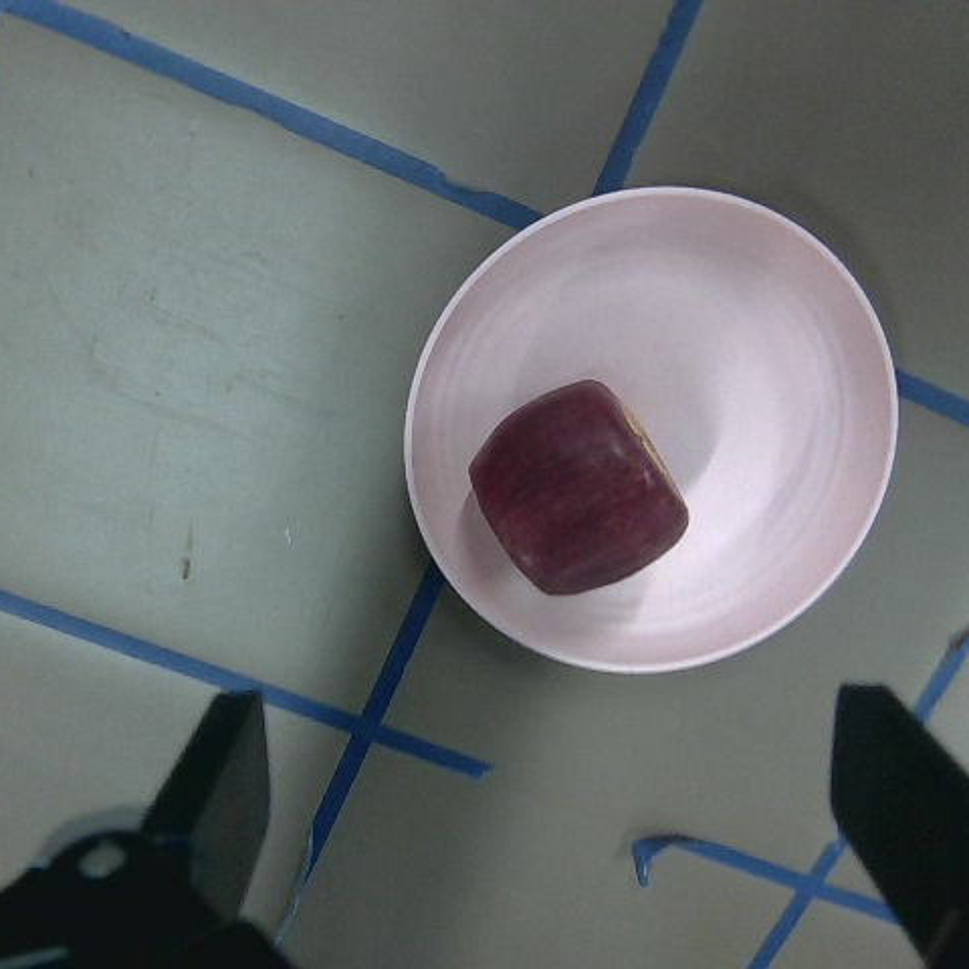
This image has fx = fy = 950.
Along the viewing direction, how far away is the plate (m)?
Answer:
~0.380 m
Find the true width of the plate. (Unit: m)
Answer:
~0.194 m
